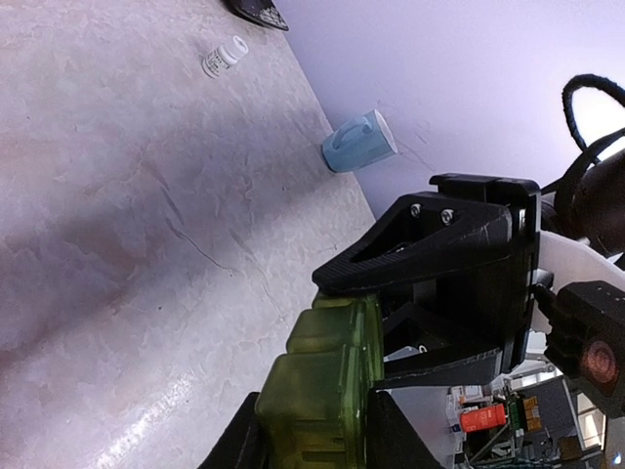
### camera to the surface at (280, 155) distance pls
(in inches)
Maybe 17.3 inches.

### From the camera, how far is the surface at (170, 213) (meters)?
Its depth is about 0.248 meters.

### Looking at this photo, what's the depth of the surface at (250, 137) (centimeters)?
Around 39.0 centimeters.

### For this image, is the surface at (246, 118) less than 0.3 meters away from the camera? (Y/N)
N

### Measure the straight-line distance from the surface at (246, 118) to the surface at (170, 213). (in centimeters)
Looks like 19.7 centimeters.

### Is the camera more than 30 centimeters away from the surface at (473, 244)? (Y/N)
N

